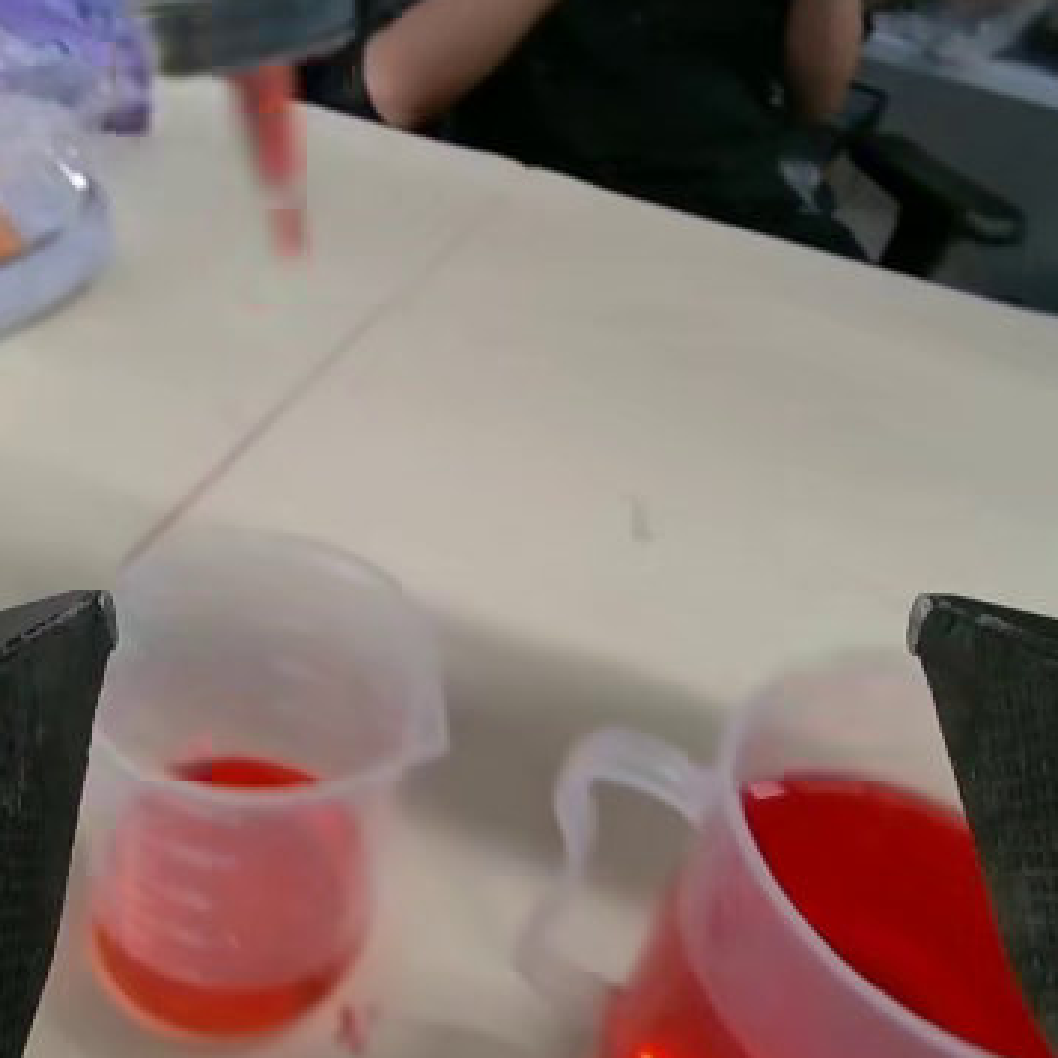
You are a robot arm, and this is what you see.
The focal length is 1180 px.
### Grasp planning: width of the little red liquid at (227, 922)? In metres, please. A rough figure will do. Digits only.
0.06

### Work out how far the little red liquid at (227, 922) is from the camera's viewpoint. In metres, please. A rough figure will do. Digits only.
0.24

